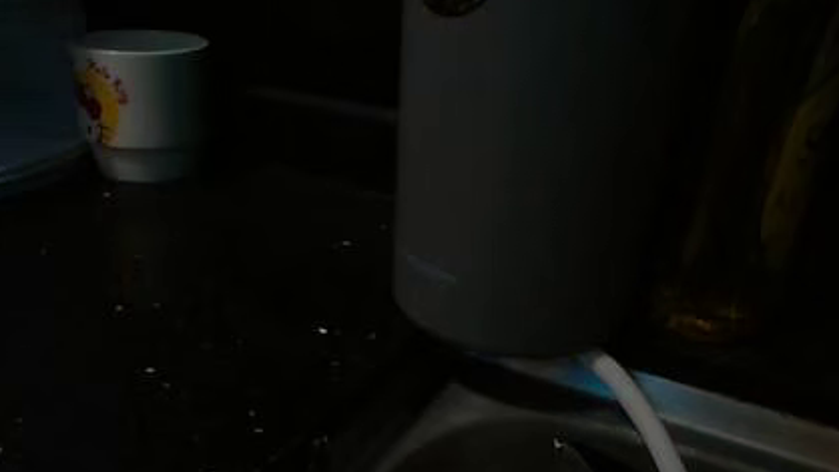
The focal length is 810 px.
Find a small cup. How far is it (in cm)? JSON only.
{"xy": [141, 89], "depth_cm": 47.6}
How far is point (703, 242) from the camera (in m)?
0.347
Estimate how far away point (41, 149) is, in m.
0.492
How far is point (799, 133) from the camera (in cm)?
31.5
